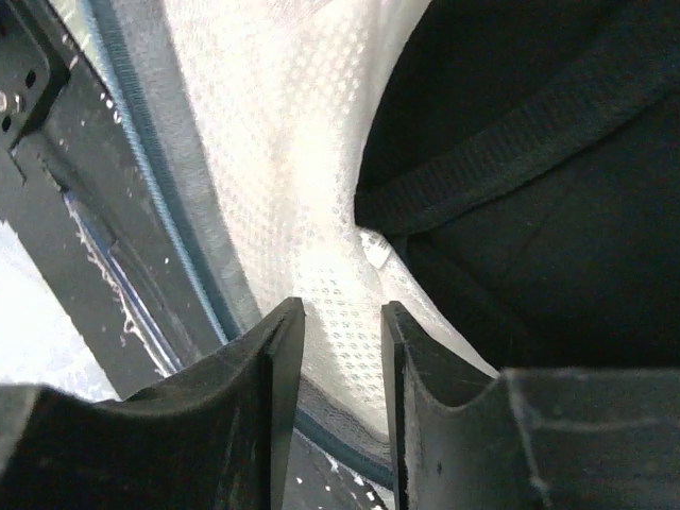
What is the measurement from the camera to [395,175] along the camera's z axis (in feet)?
0.53

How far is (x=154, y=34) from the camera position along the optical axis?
0.515 ft

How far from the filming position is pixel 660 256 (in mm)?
136

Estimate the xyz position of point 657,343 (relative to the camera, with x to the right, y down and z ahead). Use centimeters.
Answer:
(10.1, 2.8, 14.1)

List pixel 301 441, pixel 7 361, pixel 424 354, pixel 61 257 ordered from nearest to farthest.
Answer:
pixel 424 354 → pixel 301 441 → pixel 61 257 → pixel 7 361

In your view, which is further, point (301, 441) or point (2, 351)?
point (2, 351)

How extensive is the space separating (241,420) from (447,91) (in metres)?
0.12

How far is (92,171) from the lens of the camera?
9.89 inches

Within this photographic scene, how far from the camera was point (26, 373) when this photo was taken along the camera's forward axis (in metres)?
0.32

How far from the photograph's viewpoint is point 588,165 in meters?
0.14

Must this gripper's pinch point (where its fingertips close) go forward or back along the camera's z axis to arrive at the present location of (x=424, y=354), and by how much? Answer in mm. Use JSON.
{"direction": "back", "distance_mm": 56}

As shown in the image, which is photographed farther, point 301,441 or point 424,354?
point 301,441

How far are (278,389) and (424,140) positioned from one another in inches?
3.83

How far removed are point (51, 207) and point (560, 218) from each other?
26.8cm

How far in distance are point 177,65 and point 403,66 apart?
3.07 inches

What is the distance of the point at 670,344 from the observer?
140 mm

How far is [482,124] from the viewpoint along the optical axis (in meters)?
0.15

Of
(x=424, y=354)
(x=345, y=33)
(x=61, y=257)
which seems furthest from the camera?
(x=61, y=257)

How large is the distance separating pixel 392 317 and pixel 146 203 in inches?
6.65

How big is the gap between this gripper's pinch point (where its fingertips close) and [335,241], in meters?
0.03

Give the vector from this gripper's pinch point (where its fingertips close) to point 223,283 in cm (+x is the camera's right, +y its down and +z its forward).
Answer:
(-4.6, -0.7, 3.3)

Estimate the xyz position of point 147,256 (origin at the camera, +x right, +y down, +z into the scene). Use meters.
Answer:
(-0.101, 0.001, 0.247)

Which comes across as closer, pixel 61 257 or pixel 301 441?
pixel 301 441

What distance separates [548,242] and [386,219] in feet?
0.18

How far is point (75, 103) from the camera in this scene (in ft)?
0.81

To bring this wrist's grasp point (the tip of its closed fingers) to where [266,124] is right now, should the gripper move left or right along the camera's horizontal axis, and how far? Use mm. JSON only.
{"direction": "left", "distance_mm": 26}

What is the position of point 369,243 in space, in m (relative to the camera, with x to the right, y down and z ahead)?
(0.010, -0.004, 0.160)
